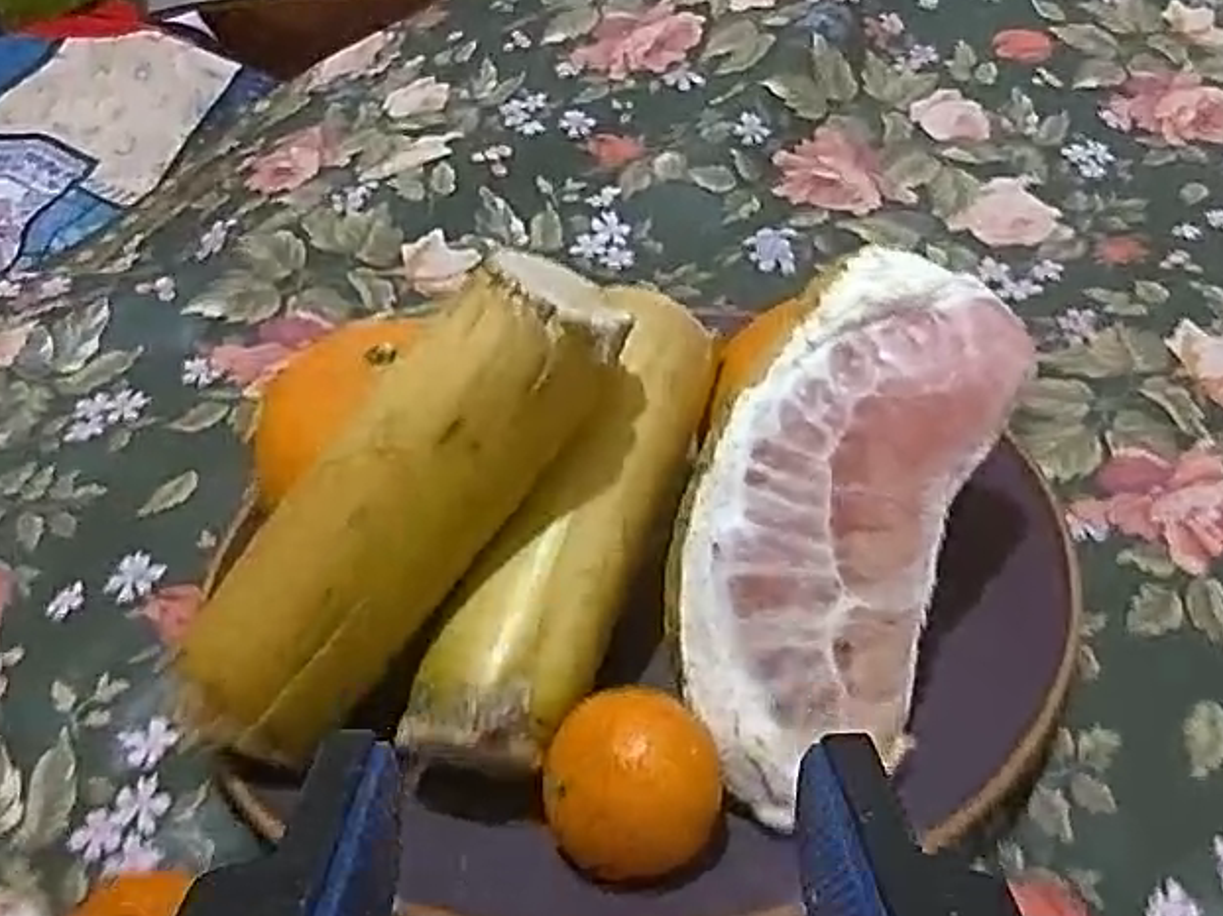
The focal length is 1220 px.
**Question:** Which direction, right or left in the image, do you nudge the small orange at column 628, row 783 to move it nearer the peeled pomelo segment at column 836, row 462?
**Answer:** right

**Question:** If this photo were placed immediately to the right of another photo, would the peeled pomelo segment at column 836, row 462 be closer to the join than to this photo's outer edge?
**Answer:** no

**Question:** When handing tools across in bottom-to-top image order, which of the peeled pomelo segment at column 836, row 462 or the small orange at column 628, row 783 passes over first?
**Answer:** the small orange

